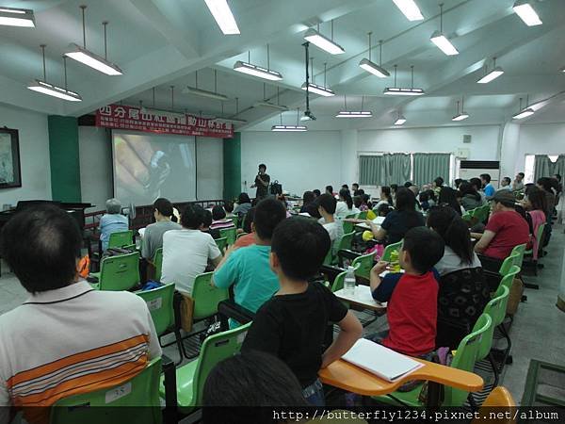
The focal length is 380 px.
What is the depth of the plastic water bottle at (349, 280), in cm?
263.7
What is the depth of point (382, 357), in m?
1.563
